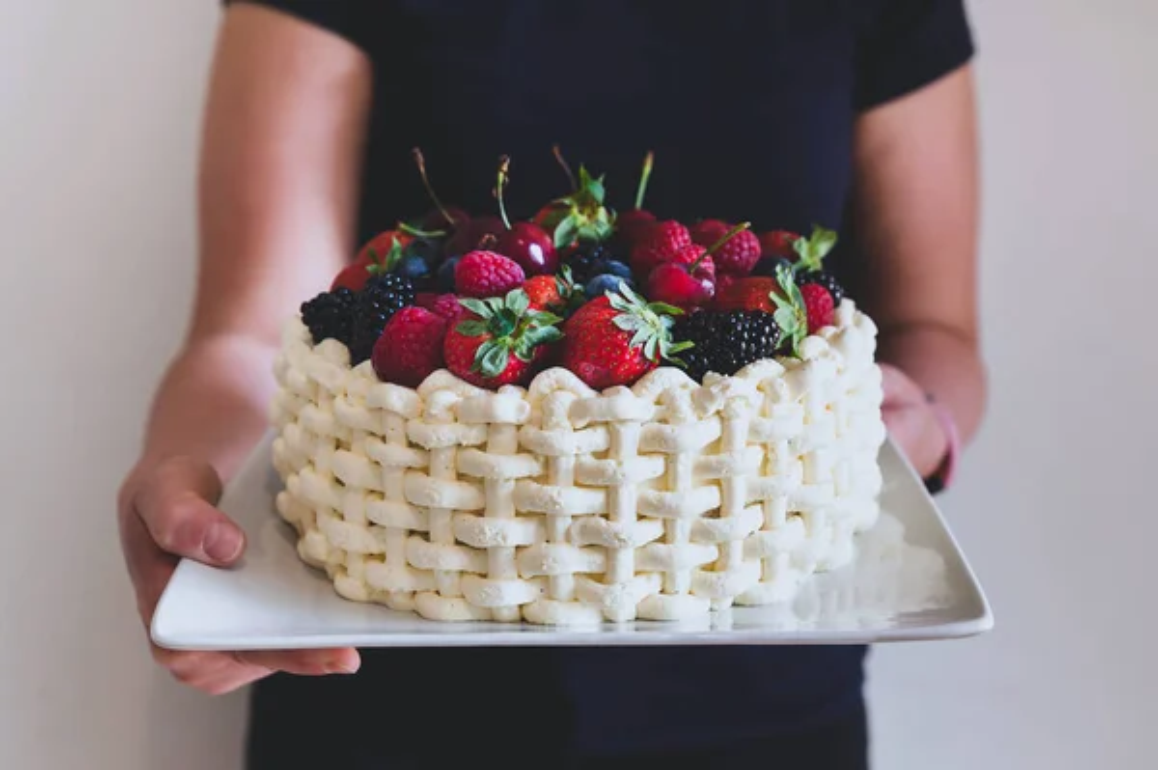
The camera is separated from the raspberry at pixel 410,346 by 25 in.
The z-distance from the camera to the cake at pixel 578,417 is 25 in.
The cake at pixel 578,417 is approximately 8 in in width.
Width-wise, the red cherry at pixel 684,280 comes in at 1 in.
For the raspberry at pixel 410,346, the width is 1 in.
The red cherry at pixel 684,280 sits 26 in from the camera.
